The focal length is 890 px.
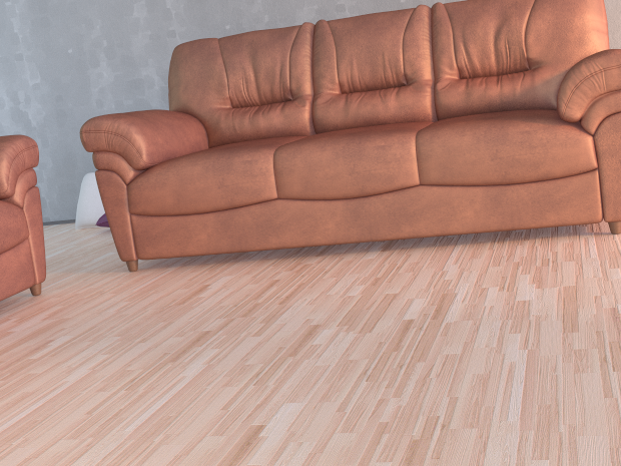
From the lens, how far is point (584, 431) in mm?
1582

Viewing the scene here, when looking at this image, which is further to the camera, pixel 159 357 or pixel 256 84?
pixel 256 84

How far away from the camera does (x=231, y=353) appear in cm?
236

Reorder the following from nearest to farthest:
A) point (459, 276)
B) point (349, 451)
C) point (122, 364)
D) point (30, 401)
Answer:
point (349, 451) → point (30, 401) → point (122, 364) → point (459, 276)

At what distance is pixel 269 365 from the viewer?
2210 millimetres

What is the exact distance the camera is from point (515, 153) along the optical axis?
3.15 m

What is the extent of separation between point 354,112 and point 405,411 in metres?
2.28

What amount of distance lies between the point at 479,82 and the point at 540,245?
3.09 ft

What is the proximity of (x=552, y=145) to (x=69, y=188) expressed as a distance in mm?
3502

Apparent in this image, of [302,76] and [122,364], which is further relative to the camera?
[302,76]

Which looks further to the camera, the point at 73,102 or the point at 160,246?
the point at 73,102

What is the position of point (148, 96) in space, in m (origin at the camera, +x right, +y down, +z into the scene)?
(-0.99, -0.83, 5.41)

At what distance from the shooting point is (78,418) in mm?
2024

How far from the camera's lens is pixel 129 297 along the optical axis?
323 centimetres

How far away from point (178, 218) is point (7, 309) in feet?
2.38

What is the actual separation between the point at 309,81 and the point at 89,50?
78.6 inches

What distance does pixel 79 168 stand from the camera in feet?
18.5

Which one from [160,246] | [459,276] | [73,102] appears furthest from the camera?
[73,102]

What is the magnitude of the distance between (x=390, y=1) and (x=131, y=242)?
2.16 m

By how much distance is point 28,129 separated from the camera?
5671 millimetres

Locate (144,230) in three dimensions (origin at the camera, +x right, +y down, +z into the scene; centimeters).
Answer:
(-67, -1, 363)

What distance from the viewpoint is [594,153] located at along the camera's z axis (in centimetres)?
309

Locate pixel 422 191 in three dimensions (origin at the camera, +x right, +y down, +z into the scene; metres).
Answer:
(0.42, -0.15, 3.29)
